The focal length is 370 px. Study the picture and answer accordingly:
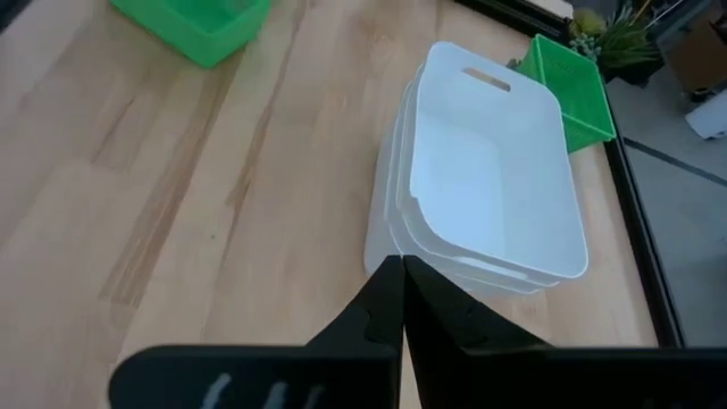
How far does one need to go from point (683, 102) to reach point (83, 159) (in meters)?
3.667

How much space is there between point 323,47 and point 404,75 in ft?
0.354

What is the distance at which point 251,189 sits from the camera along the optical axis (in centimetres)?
32.7

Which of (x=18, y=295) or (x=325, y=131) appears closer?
(x=18, y=295)

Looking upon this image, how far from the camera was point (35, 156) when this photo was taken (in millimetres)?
277

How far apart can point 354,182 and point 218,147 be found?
131 mm

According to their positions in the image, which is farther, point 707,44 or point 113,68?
point 707,44

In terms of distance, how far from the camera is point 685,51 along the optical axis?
9.527 ft

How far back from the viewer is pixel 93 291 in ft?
0.827

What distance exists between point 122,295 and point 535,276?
28.9 centimetres

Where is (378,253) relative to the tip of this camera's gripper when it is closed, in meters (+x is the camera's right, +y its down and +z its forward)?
(0.001, 0.019, 0.187)

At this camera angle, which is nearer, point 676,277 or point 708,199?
point 676,277

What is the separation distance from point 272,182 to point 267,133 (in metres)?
0.054

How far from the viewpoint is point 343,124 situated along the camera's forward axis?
399mm

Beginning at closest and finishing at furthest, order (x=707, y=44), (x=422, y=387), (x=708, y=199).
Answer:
1. (x=422, y=387)
2. (x=708, y=199)
3. (x=707, y=44)

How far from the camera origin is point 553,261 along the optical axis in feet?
0.910

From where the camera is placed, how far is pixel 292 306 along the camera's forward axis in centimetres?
29.6

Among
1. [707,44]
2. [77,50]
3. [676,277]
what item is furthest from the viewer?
[707,44]

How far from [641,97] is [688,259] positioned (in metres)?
1.240

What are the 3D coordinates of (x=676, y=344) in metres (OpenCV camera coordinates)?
(0.346, 0.152, 0.406)

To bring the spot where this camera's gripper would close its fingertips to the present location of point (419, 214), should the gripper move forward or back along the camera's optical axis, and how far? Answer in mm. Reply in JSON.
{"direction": "forward", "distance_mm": 128}

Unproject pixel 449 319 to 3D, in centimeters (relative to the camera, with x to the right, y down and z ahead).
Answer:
(1.5, 2.0, 6.7)

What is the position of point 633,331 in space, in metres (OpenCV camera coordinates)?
(0.305, 0.140, 0.415)

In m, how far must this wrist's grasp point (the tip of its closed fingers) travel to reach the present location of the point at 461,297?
0.034

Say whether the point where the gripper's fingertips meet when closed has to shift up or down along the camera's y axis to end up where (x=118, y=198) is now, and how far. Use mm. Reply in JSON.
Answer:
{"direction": "up", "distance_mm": 26}

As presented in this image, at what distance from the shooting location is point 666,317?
42.4cm

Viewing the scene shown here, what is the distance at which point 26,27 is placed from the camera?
12.57 inches
